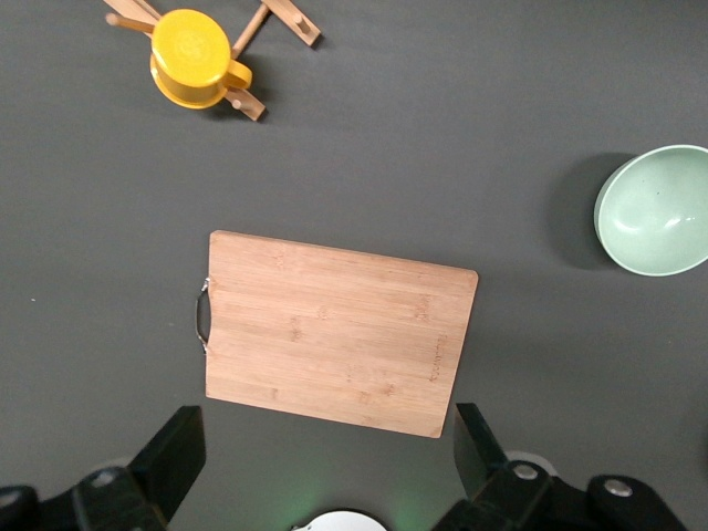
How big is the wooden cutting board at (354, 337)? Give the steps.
True span: about 32.4 cm
Edges: (211, 314), (459, 355)
Span in pixels = sqrt((459 - 211)^2 + (355 - 314)^2) = 251 px
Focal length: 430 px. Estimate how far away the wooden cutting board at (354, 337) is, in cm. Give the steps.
Distance = focal length * true span / span in pixels = 430 * 32.4 / 251 = 55.5 cm
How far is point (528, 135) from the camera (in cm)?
47.3
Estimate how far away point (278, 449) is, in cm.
62.5
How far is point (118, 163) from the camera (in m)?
0.525
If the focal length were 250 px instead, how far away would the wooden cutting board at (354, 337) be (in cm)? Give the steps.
Distance = focal length * true span / span in pixels = 250 * 32.4 / 251 = 32.3 cm
